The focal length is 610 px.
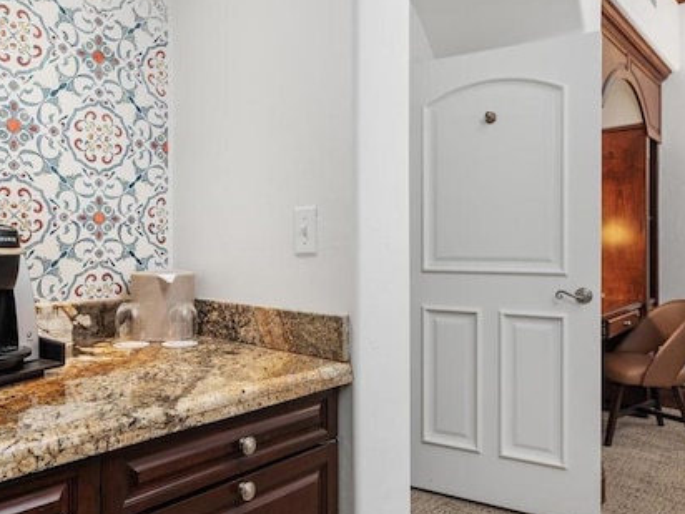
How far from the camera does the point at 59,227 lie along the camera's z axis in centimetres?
144

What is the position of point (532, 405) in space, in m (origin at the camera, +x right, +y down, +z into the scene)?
(0.76, 0.59, 2.51)

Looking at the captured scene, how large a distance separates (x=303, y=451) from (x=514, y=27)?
84.7 inches

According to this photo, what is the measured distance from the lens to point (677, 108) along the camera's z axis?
419 cm

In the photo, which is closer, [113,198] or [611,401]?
[113,198]

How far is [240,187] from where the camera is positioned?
155 centimetres

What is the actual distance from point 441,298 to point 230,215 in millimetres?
1366

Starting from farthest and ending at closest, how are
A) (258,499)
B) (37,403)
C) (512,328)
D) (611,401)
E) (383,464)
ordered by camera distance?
(611,401) → (512,328) → (383,464) → (258,499) → (37,403)

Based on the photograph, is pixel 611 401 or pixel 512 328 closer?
pixel 512 328

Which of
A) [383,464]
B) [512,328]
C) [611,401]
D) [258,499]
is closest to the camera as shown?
[258,499]

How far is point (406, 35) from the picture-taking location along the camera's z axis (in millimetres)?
1468

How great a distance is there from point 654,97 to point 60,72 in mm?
3796

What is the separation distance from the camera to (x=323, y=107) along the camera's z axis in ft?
4.51

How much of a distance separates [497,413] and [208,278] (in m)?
1.50

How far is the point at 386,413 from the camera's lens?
1.44 meters

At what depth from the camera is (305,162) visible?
1.41 meters

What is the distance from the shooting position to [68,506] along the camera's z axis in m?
0.85

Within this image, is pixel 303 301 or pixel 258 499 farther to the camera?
pixel 303 301

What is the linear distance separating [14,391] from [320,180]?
754 millimetres

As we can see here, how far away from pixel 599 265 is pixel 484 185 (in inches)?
21.3

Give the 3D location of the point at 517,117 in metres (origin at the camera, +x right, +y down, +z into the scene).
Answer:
(0.71, -0.57, 2.52)

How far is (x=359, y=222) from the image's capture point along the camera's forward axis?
133 centimetres

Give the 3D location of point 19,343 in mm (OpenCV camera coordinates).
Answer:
(-636, 170, 1152)
